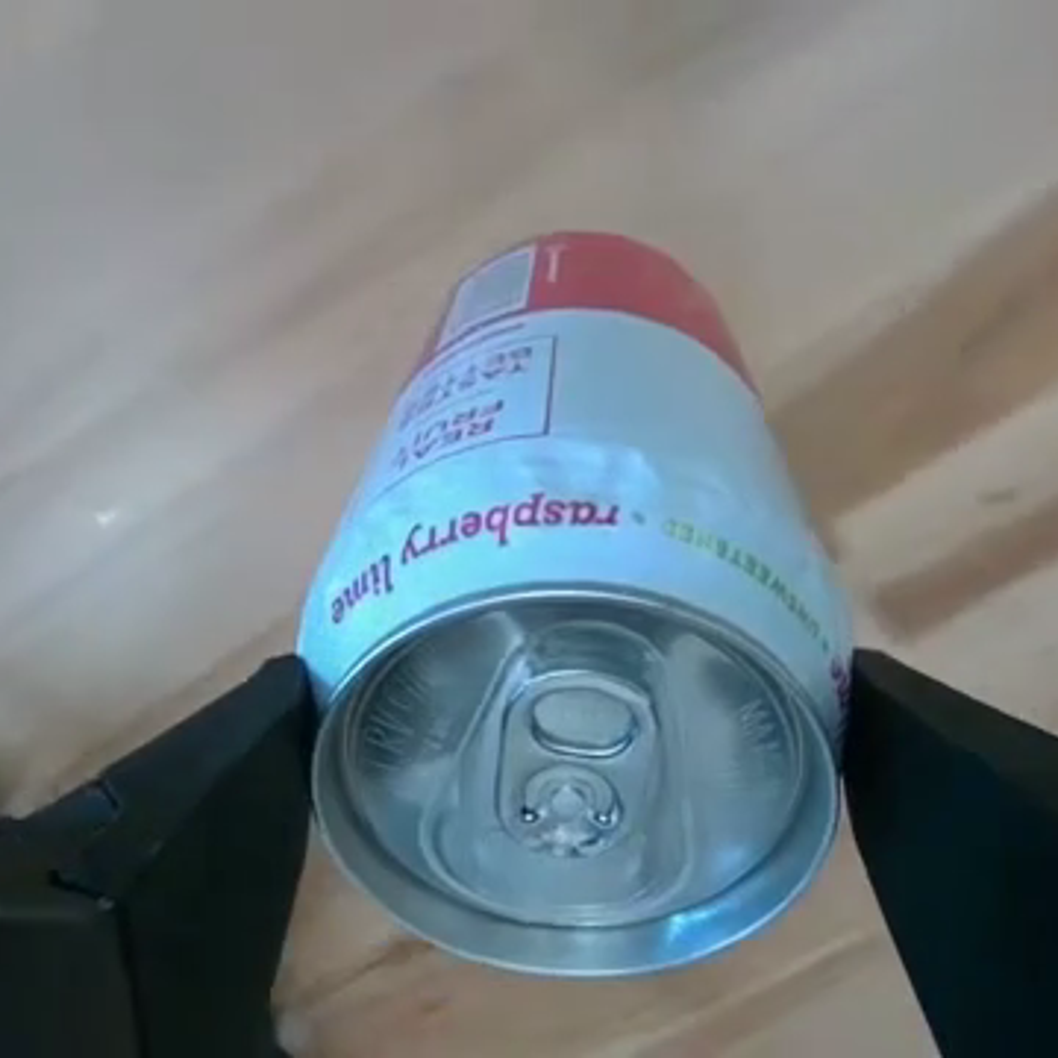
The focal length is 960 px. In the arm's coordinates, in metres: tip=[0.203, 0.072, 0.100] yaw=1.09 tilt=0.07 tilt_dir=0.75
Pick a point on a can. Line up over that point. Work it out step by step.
Can: at (577, 642)
Going straight down, the gripper lands at: (576, 704)
Offset right in the image: about -0.002 m
Offset up in the image: about 0.014 m
Image right, in the arm's axes = (cos(yaw), sin(yaw)) = (cos(1.09), sin(1.09)) = (0.462, 0.887)
Image up, in the arm's axes = (-sin(yaw), cos(yaw)) = (-0.887, 0.462)
Move = offset right * image right + offset up * image up = -0.002 * (0.462, 0.887) + 0.014 * (-0.887, 0.462) = (-0.013, 0.005) m
Goal = tip + move = (0.203, 0.072) + (-0.013, 0.005) = (0.190, 0.077) m
Distance to move = sqrt((-0.013)^2 + 0.005^2) = 0.014 m
Lined up before the move (within 0.02 m)? 0.014 < 0.02, so yes
